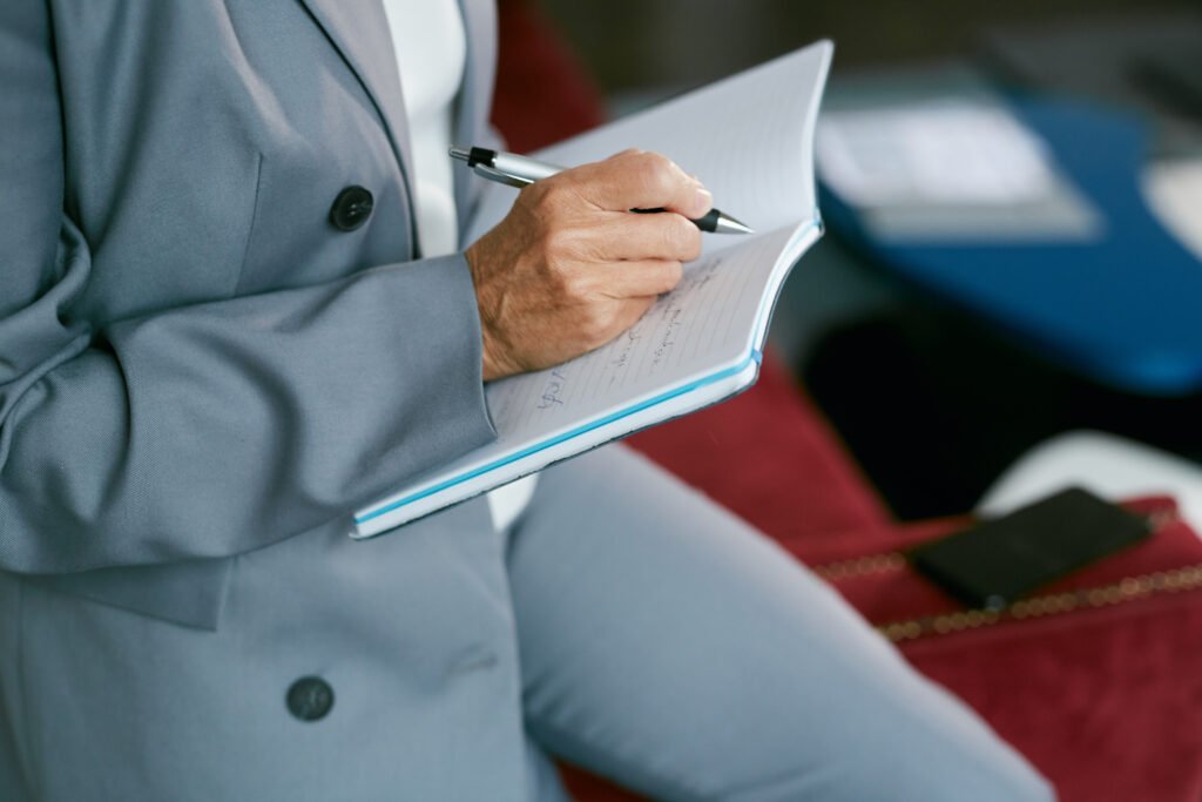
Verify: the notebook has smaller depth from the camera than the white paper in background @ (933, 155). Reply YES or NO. YES
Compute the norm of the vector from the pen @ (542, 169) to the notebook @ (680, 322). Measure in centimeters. roughly 10.4 cm
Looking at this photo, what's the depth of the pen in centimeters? roughly 84.0 cm
